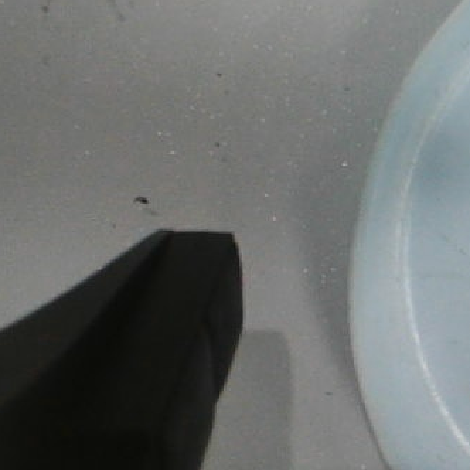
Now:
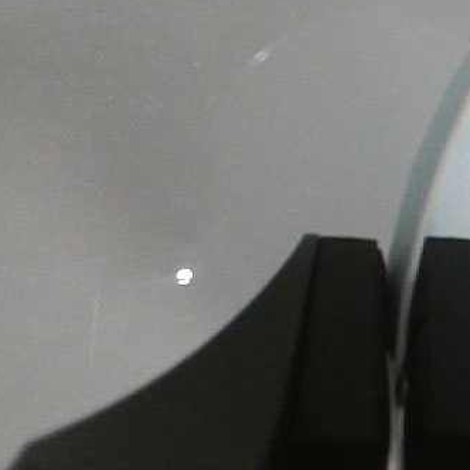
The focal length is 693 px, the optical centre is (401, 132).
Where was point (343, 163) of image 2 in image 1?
out of view
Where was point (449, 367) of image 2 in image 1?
on the gripper
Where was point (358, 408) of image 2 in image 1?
on the gripper
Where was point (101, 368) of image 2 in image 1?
out of view
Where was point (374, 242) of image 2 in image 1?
on the gripper
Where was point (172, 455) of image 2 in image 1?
on the gripper
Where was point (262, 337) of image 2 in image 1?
on the gripper
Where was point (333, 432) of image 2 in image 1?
on the gripper
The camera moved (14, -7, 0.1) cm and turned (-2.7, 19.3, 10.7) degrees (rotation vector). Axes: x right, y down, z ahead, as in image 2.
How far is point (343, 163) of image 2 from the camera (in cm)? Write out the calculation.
Match in image 1: out of view, so can't triangulate
Depth ≈ 24.0 cm
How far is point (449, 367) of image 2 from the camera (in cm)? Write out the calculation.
Match in image 1: it moves with the camera, so can't triangulate
Depth ≈ 8.2 cm
